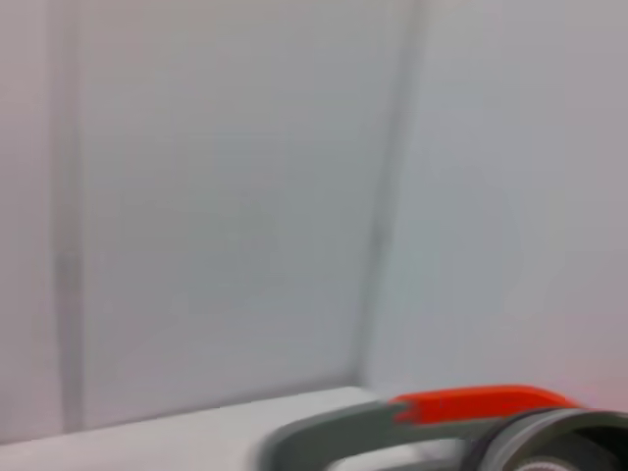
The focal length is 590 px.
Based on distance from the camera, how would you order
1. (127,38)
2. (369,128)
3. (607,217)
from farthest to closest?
(369,128)
(127,38)
(607,217)

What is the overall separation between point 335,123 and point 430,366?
299 millimetres

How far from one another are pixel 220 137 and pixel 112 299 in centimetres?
21.7

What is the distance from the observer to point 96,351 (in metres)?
0.679

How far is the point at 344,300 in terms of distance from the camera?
0.770 metres

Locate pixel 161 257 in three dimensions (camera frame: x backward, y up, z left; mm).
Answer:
(-668, -23, 178)

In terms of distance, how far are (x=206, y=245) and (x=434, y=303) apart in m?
0.266

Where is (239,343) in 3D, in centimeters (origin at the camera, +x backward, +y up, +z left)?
(-73.7, -13.3, 9.9)

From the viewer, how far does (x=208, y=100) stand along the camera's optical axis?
0.625 metres

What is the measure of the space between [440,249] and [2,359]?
1.600ft

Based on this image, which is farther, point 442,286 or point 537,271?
point 442,286

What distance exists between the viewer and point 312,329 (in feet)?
2.515

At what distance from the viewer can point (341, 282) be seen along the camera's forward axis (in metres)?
0.758

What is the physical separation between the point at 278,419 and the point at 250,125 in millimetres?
353

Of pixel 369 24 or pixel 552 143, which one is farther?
pixel 369 24

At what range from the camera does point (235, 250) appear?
694 millimetres

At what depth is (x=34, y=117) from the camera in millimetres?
580

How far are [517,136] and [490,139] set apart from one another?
0.121 feet

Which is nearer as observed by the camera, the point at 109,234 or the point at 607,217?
the point at 607,217

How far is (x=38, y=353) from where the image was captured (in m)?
0.658

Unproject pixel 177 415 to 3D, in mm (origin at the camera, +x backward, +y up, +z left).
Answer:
(-721, -215, 172)

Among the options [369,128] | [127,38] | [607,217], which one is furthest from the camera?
[369,128]

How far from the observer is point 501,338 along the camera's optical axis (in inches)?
22.14
